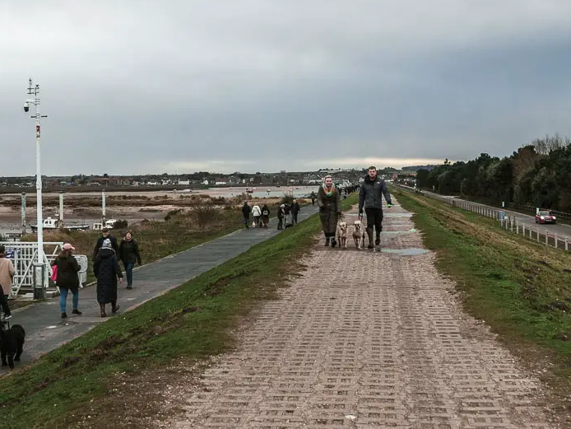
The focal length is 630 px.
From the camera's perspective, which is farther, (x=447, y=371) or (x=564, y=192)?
(x=564, y=192)

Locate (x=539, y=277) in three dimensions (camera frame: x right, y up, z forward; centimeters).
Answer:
(522, -131, 1304)

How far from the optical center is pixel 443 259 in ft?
47.2

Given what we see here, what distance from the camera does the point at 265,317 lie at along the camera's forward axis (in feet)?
30.5

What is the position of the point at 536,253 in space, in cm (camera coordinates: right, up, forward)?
(919, -142, 2317)

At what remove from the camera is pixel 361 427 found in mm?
5074

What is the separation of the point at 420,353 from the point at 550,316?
8.85 feet

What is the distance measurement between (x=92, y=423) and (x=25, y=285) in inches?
456

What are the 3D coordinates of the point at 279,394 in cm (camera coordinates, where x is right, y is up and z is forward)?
(-6, -169, 596)

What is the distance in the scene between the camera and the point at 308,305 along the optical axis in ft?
33.0

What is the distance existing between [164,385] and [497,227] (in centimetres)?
3963

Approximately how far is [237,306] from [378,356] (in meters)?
3.29

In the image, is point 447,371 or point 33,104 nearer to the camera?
point 447,371

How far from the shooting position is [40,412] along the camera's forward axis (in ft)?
19.1

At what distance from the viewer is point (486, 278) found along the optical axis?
11.9 m

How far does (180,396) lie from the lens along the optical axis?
595cm

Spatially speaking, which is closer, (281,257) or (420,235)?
(281,257)

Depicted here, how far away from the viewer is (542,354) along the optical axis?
706 centimetres

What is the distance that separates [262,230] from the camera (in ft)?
111

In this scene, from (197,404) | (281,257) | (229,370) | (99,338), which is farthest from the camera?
(281,257)

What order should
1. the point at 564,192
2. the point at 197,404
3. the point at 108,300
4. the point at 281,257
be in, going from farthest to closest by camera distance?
1. the point at 564,192
2. the point at 281,257
3. the point at 108,300
4. the point at 197,404

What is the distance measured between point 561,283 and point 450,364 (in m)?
7.52

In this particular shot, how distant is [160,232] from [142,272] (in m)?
17.6
